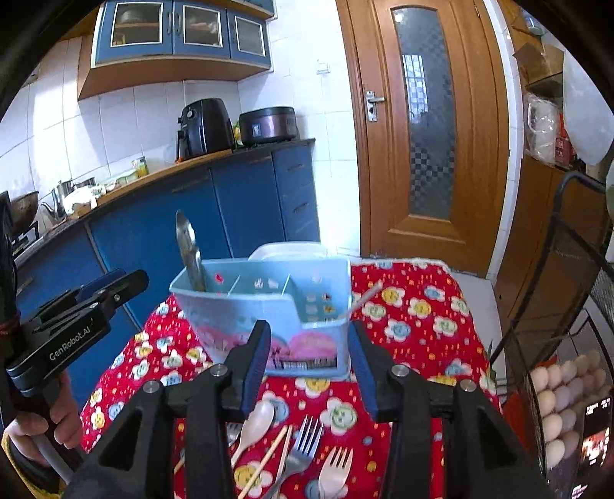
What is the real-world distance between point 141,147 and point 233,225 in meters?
0.668

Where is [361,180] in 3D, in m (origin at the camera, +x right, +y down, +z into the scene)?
(0.311, -0.499, 1.281)

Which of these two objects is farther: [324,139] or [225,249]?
[324,139]

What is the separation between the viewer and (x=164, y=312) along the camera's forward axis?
0.410 m

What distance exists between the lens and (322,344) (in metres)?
0.228

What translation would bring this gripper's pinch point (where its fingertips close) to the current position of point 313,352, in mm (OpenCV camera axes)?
(5, 53, 106)

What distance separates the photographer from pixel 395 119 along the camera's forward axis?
3.287 feet

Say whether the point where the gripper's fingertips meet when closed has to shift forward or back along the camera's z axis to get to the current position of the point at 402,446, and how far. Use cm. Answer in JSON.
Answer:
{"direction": "back", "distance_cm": 8.5}

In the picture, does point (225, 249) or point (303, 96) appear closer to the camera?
point (225, 249)

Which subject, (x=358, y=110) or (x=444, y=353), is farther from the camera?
(x=358, y=110)

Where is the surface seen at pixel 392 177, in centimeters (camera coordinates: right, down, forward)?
(47.6, -49.7, 119.4)

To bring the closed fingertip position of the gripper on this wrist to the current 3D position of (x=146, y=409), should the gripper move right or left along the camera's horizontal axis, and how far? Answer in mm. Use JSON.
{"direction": "left", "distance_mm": 53}

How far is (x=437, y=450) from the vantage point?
15.2cm

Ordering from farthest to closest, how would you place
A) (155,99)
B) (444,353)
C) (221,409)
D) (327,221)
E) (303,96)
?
(327,221) → (303,96) → (155,99) → (444,353) → (221,409)

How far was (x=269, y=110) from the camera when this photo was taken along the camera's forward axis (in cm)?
99.3

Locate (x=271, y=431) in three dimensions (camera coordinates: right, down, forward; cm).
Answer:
(-3.9, 17.7, 20.7)

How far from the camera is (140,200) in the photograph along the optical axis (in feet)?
1.701

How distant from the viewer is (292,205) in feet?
4.086

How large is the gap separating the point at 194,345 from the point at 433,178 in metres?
1.299

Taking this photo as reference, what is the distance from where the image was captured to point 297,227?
134.2 centimetres

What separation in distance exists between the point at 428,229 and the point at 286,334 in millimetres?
1291

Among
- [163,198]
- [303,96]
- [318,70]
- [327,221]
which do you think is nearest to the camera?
[163,198]

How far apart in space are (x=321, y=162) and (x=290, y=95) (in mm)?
485

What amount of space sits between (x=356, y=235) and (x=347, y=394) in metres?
1.354

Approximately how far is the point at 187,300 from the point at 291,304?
0.377ft

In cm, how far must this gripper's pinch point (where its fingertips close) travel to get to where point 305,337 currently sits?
9.8

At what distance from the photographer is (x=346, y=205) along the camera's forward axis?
1.424m
